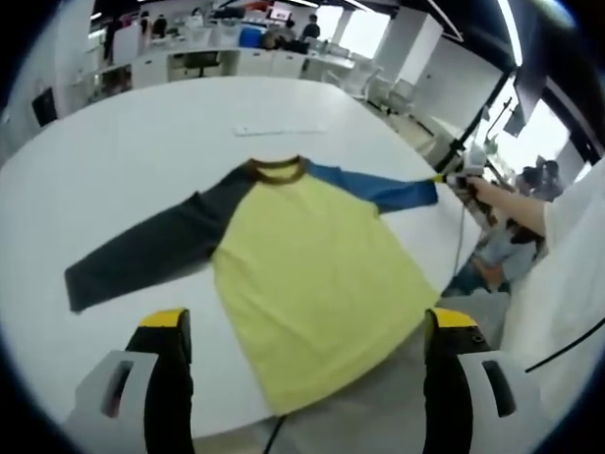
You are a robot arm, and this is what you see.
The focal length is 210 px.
1. What depth would a depth sensor at the camera report for the spot at pixel (402, 118) (cm)?
383.2 centimetres
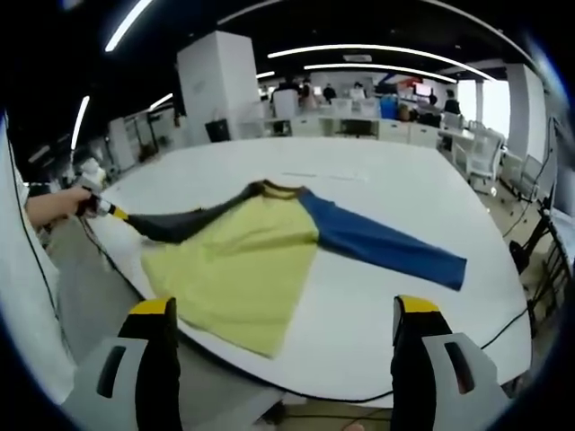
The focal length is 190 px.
2. What depth would a depth sensor at the camera report for the spot at pixel (247, 354) (cm)?
19.9 centimetres
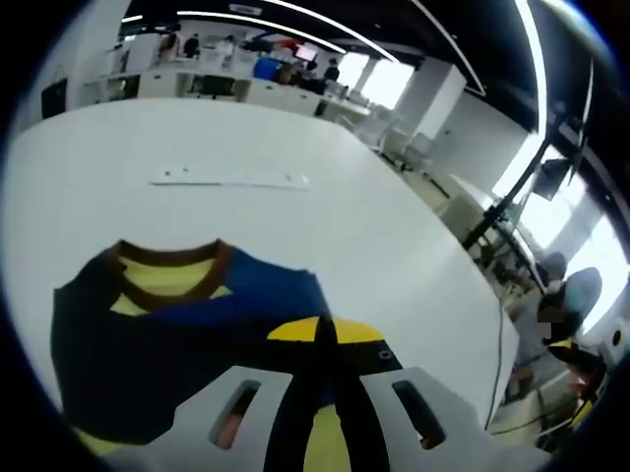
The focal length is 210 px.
3. What depth would a depth sensor at the camera report for the spot at pixel (501, 263) (cm)?
134.9 centimetres
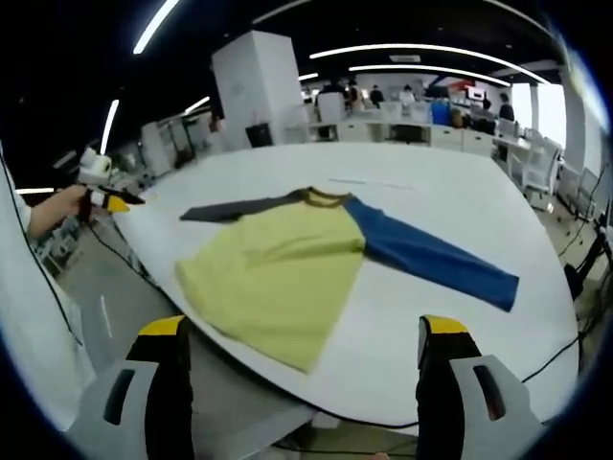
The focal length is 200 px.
4. What depth would a depth sensor at the camera report for the spot at pixel (161, 126) (cm)?
458.4 centimetres
